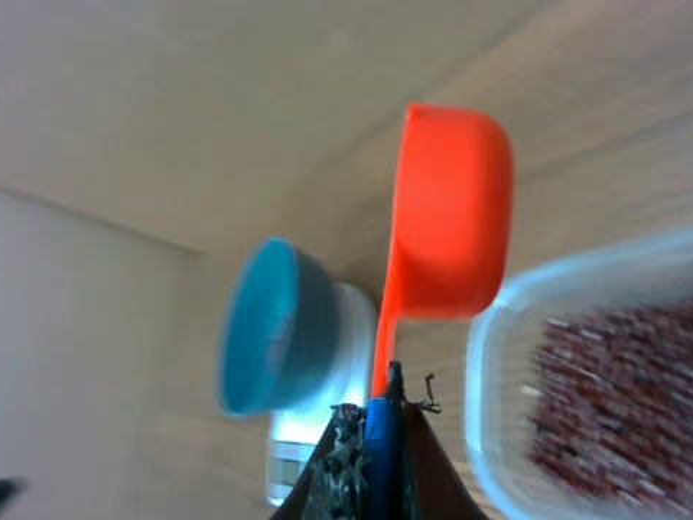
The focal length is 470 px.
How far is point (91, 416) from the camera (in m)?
1.001
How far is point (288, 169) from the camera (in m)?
0.724
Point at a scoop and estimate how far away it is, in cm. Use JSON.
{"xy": [452, 185], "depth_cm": 11.4}
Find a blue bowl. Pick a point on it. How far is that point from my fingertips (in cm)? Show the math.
Where the fingertips would meet: at (392, 430), depth ≈ 9.5 cm
Blue bowl: at (263, 344), depth ≈ 51.1 cm
Forward = object depth - fingertip depth = 51.1 - 9.5 = 41.6 cm
Right of the fingertips ≈ -14.1 cm
Down from the fingertips ≈ 5.9 cm
Total distance = √(forward² + right² + down²) = √(41.6² + (-14.1)² + 5.9²) = 44.3 cm
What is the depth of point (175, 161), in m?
0.742
